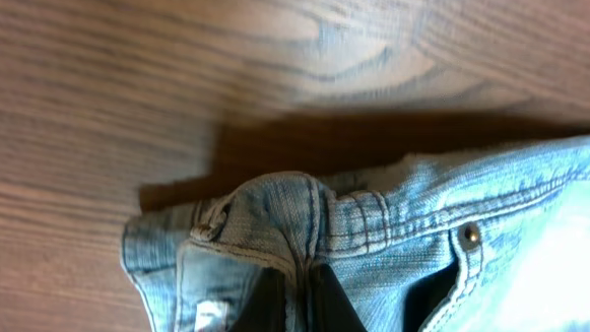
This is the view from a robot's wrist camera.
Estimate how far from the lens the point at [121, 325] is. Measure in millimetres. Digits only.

221

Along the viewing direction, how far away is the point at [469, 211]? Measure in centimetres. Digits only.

14.4

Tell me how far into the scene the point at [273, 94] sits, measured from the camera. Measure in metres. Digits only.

0.170

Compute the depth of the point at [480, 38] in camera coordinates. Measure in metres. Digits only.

0.169

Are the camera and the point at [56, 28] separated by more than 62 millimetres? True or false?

True.

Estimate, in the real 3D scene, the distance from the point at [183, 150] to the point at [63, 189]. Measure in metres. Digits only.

0.068

